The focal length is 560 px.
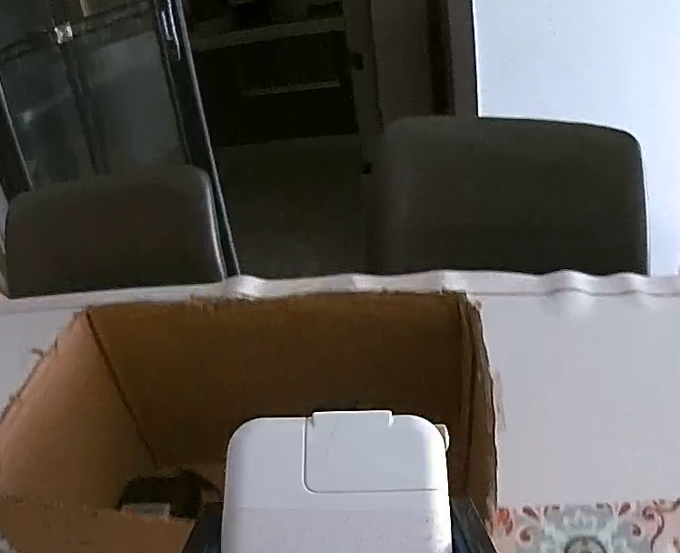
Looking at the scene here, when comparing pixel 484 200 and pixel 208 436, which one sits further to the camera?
pixel 484 200

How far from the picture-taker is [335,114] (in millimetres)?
3242

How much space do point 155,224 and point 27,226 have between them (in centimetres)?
22.5

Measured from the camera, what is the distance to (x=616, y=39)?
3.752 ft

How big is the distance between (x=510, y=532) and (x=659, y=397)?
188 millimetres

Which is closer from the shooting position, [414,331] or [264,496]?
[264,496]

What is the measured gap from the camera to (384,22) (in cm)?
140.9

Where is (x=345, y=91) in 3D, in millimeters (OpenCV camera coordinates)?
(30, -1088, 3162)

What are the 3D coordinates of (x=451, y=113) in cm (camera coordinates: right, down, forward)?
(27.2, -41.1, 133.6)

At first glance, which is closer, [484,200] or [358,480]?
[358,480]

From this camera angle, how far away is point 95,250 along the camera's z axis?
70.0 cm

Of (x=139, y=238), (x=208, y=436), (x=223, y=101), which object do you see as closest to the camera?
(x=208, y=436)

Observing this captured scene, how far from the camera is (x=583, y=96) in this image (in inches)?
48.59

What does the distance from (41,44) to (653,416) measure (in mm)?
1739

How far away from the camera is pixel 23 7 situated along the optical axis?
1.351m

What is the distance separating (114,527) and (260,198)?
2.595 metres

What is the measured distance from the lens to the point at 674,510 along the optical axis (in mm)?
306

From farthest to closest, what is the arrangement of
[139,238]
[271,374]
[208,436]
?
[139,238] > [208,436] > [271,374]

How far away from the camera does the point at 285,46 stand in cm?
310.6

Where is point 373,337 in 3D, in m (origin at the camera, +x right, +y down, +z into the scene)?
(0.018, 0.033, 0.301)

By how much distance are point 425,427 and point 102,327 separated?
0.270m

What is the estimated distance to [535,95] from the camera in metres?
1.250

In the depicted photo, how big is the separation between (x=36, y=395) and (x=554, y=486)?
331 millimetres
